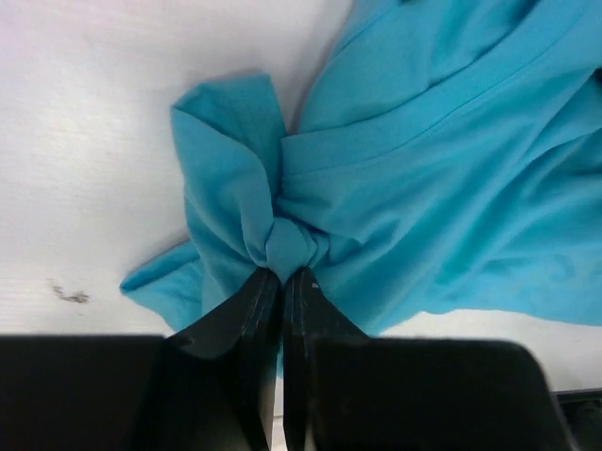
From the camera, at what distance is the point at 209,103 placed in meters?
0.14

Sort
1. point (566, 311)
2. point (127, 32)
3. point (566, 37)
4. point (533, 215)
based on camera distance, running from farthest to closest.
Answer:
point (566, 311), point (533, 215), point (566, 37), point (127, 32)

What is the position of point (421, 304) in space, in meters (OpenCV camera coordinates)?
(0.083, 0.050, 0.246)

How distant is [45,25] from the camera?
0.411 feet

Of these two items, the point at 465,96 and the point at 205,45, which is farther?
the point at 465,96

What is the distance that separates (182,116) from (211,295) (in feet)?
0.30

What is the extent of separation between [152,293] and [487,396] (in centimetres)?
19.1

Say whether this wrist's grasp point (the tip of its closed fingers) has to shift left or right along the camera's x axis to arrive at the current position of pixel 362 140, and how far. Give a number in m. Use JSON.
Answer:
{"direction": "right", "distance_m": 0.035}

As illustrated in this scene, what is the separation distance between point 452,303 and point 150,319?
201 millimetres

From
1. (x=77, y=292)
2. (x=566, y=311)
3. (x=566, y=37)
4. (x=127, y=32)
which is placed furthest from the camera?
(x=566, y=311)

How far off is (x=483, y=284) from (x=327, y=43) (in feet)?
0.63

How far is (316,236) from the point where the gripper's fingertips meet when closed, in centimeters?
3.6

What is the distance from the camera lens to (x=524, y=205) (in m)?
0.21

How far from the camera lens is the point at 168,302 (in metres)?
0.20

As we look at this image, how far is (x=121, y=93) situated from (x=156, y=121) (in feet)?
0.05

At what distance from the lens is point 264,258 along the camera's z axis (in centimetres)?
14.5

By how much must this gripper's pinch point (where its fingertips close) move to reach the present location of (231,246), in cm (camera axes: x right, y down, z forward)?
(-2.4, -1.0, 1.7)

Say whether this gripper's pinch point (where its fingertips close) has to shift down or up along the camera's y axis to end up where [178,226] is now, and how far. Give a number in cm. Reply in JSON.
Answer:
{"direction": "up", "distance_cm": 1.9}

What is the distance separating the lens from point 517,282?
259 mm

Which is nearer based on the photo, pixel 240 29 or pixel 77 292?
pixel 240 29

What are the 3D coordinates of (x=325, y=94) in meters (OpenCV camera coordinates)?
(0.012, -0.056, 0.151)

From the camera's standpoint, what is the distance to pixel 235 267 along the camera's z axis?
168mm

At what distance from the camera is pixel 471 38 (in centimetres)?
14.9

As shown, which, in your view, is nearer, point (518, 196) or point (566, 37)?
point (566, 37)

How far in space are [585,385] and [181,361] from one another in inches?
22.69

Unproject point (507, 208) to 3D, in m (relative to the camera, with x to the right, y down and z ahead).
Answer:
(0.122, -0.013, 0.213)

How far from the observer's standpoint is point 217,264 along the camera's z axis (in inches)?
6.76
